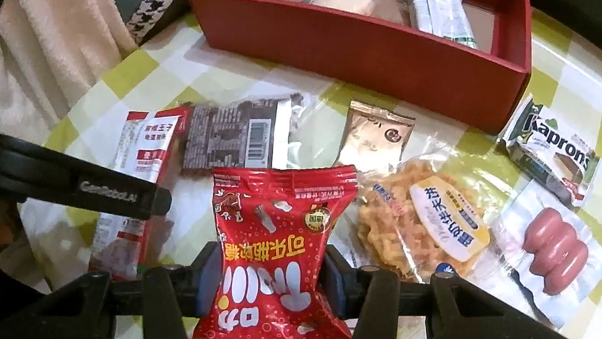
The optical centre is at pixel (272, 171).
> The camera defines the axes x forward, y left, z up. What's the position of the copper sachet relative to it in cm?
[23.7, -7.8, 2.4]
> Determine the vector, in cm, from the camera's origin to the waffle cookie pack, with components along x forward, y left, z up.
[17.5, -8.6, -3.0]
